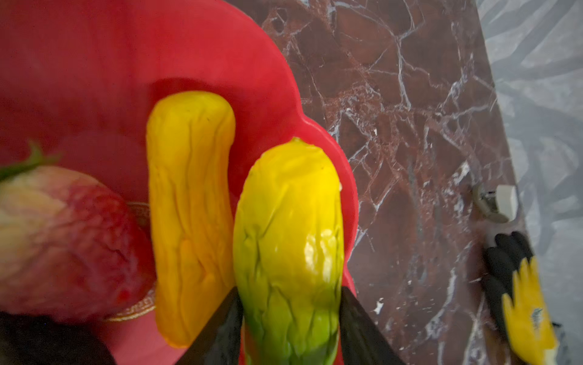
With the spot at (80, 167) set to zero depth, the spot at (515, 274) sits at 17.7 centimeters.
Of the two, the spot at (417, 181) and the spot at (179, 82), the farther is the spot at (417, 181).
Of the spot at (127, 312) and the spot at (438, 95), the camera is closer to the spot at (127, 312).
The camera is separated from the spot at (221, 207) by 10.4 centimeters.
The vector from the spot at (438, 95) to the spot at (221, 207) has a length of 32.5 centimeters.
